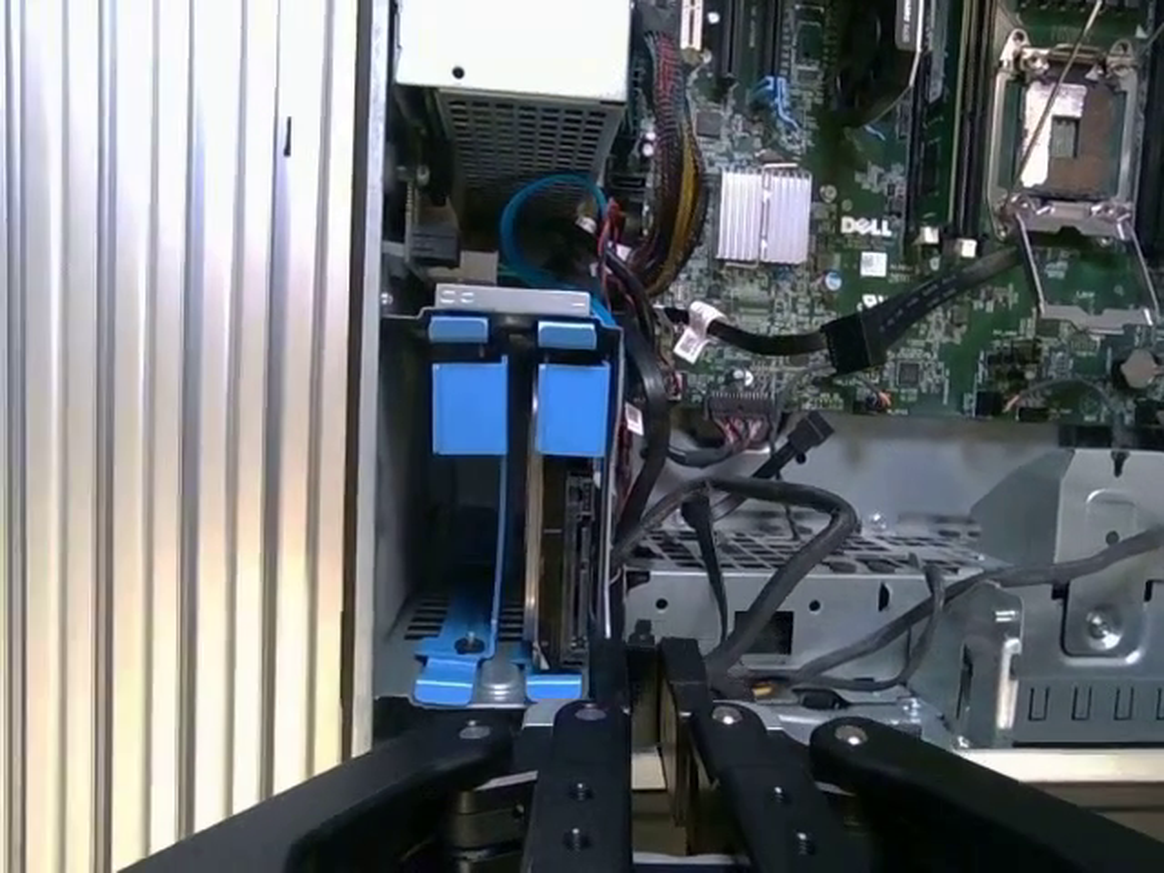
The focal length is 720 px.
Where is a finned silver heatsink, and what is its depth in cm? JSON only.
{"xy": [766, 208], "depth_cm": 33.9}
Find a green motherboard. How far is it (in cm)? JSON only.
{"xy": [895, 217], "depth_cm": 35.0}
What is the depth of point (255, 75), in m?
0.340
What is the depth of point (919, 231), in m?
0.339
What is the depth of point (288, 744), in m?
0.362
